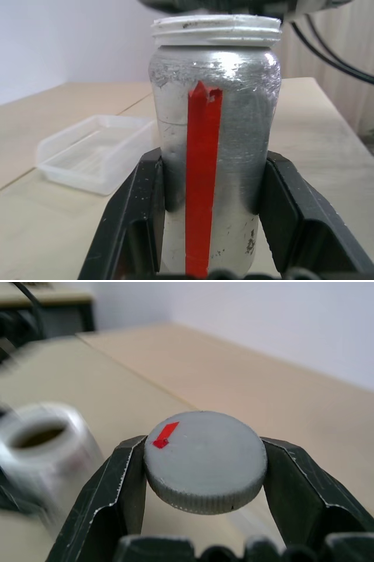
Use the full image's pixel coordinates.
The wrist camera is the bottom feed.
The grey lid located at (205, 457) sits 8.5cm from the camera.
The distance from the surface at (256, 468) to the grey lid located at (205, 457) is 1.8cm.
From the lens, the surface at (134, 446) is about 8.4cm away.
